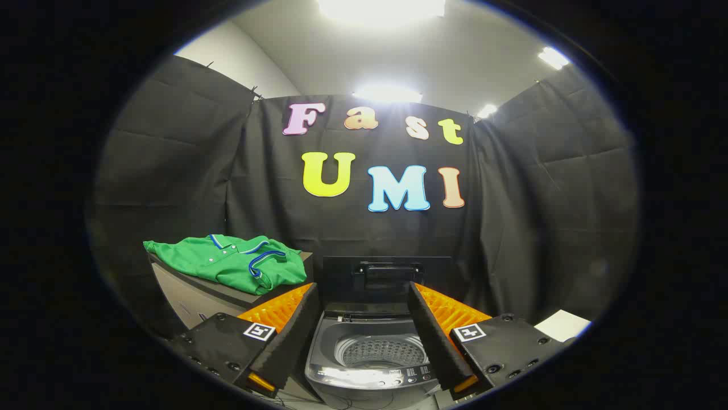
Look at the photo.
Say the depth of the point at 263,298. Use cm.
21.9 cm
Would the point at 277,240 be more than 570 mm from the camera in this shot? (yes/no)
yes
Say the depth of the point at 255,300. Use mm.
199 mm
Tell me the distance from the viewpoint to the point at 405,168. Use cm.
109.6 cm
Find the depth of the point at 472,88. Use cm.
174.2 cm
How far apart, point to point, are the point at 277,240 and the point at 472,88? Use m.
3.075 m
